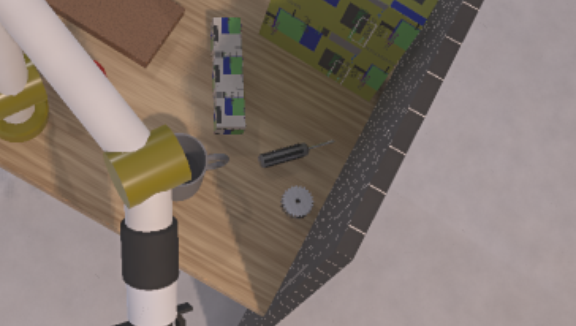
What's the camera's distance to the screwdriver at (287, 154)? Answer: Approx. 5.2 ft.
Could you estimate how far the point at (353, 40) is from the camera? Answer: Approx. 4.9 ft.
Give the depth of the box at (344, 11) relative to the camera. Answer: Approx. 4.7 ft.
